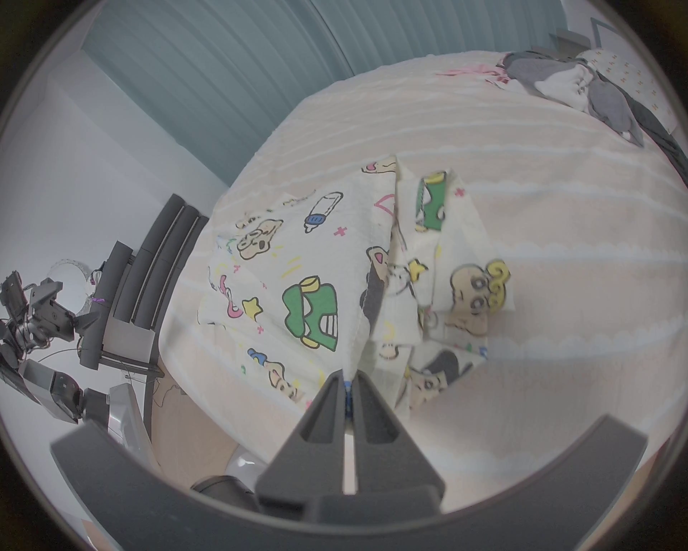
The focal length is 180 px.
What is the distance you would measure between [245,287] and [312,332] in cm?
7.3

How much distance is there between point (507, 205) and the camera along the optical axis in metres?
0.129

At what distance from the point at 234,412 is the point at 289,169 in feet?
1.390

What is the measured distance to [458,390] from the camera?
90mm

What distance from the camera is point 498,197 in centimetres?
13.7

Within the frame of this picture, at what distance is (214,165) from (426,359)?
2.300 meters

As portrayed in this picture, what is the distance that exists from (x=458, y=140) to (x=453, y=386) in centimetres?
27.7

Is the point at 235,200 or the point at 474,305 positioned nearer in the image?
the point at 474,305

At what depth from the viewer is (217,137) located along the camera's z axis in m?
1.241

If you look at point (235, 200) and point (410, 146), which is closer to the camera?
point (410, 146)

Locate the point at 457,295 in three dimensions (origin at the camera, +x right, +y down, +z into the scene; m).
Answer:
(0.073, 0.012, 0.107)

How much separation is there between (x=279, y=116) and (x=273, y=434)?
1808 millimetres

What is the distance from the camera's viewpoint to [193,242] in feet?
4.674

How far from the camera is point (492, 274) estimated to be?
9.9 cm

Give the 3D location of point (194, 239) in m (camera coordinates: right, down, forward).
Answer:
(-1.397, -0.338, 1.429)

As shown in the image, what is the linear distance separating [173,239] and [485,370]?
202.4 centimetres

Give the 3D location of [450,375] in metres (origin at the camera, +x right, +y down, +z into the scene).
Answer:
(0.062, 0.057, 0.090)

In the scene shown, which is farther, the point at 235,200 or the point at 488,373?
the point at 235,200

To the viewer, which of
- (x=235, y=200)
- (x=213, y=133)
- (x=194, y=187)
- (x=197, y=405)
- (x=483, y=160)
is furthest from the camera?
(x=194, y=187)

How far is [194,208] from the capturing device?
1445 mm

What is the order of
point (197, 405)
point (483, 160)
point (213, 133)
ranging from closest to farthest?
point (483, 160) < point (197, 405) < point (213, 133)

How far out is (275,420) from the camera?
0.448 ft

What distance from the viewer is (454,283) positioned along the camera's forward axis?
10.8 cm
